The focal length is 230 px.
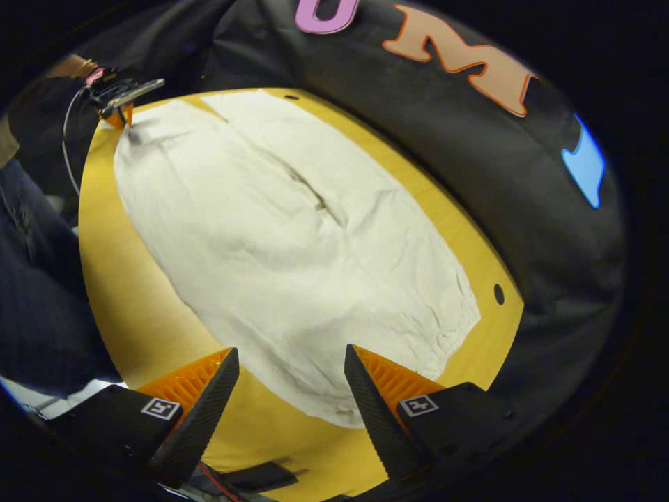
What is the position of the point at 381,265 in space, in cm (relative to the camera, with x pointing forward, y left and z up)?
(29.3, -6.3, -2.2)

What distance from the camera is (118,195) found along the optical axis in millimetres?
197

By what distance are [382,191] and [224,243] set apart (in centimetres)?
28.6

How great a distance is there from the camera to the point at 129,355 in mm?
128

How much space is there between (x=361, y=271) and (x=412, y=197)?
23.2cm

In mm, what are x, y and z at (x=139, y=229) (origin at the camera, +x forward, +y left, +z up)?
(193, 232, 33)

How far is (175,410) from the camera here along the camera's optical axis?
49mm

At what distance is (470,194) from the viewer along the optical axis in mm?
448

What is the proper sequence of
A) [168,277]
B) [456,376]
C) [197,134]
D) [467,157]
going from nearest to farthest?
[168,277] < [456,376] < [197,134] < [467,157]

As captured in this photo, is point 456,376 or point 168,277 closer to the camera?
point 168,277

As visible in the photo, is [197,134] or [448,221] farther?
[448,221]

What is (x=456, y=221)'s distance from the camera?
44.7cm

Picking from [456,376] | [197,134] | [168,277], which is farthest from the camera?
[197,134]

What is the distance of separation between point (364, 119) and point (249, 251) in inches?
21.39

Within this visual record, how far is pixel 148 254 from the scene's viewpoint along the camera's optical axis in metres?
0.188

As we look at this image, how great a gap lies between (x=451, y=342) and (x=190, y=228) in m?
0.399

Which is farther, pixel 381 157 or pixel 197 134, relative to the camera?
pixel 381 157

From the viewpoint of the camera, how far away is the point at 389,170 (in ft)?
1.451

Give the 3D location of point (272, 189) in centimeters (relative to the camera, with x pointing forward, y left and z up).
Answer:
(28.9, 8.2, 9.6)

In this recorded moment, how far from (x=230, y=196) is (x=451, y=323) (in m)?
0.378

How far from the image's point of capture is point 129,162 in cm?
22.3

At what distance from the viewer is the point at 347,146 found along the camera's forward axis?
1.388 feet

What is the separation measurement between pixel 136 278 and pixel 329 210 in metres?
0.266
